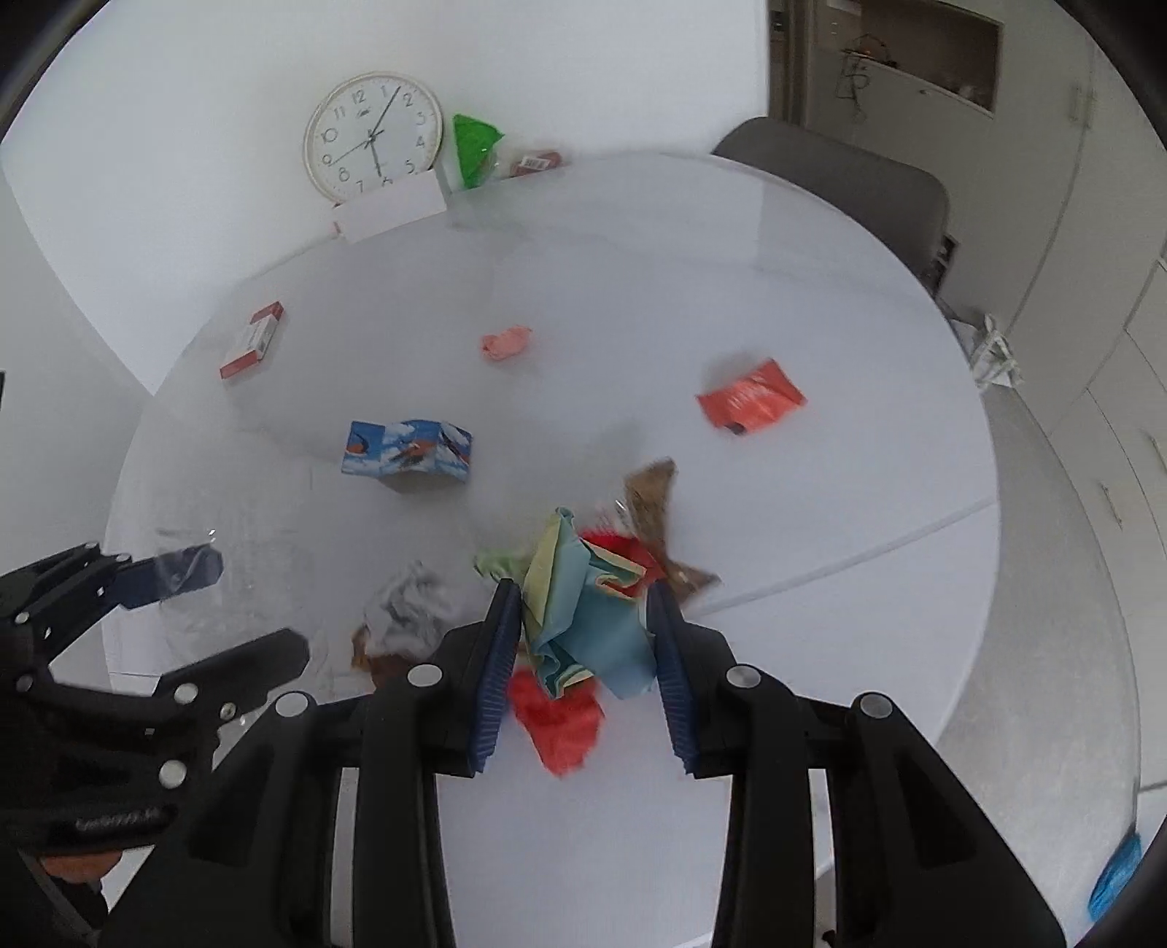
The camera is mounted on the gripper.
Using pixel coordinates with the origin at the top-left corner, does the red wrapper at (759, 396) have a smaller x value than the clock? No
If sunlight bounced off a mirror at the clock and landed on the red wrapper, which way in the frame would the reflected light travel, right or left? Right
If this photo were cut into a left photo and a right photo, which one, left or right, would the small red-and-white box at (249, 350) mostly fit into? Left
